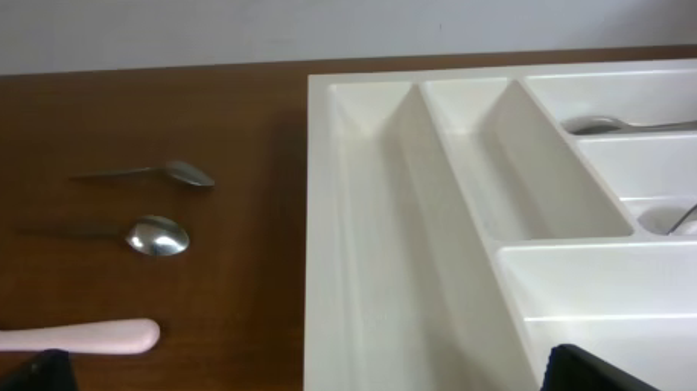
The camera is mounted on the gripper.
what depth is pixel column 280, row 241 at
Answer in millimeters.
333 millimeters or so.
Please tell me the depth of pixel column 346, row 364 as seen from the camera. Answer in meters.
About 0.196 meters.
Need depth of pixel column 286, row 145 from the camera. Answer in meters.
Its depth is about 0.430 meters.
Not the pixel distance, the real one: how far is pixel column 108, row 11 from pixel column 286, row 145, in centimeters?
Looks like 28.2 centimeters.
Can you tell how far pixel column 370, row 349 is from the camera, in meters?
Close to 0.264 meters.
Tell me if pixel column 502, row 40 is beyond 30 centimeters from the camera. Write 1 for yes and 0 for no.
1
